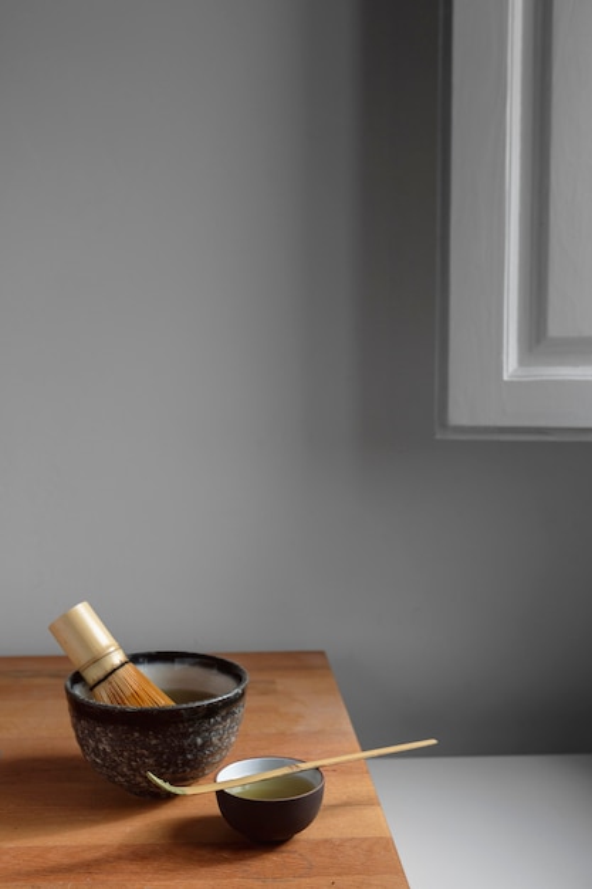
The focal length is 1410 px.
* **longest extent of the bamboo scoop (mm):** 178
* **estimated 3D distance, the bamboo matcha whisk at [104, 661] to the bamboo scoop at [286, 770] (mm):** 141
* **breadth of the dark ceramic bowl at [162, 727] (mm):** 110
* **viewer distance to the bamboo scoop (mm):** 876
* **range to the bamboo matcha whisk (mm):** 921
